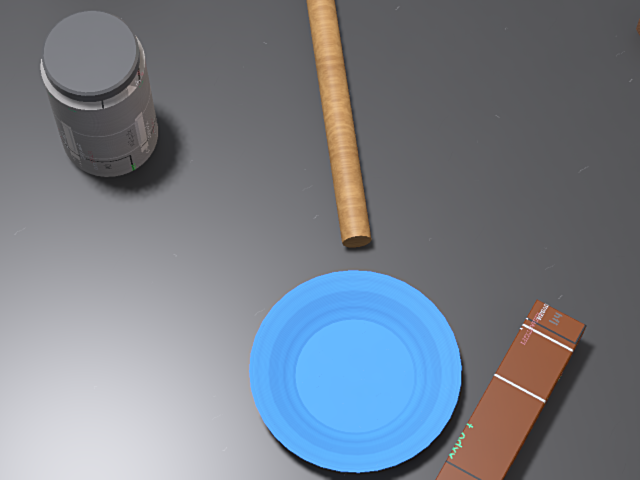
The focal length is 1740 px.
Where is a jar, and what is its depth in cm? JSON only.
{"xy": [99, 93], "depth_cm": 135.6}
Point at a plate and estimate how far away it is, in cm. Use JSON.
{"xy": [355, 371], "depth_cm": 142.2}
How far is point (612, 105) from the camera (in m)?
1.52
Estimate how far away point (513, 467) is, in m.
1.40
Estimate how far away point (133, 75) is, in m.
1.37
